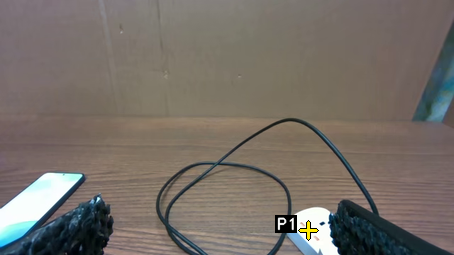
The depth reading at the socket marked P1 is 274 millimeters.
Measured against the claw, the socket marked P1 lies right.
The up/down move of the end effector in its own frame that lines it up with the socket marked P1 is 156 millimeters down.
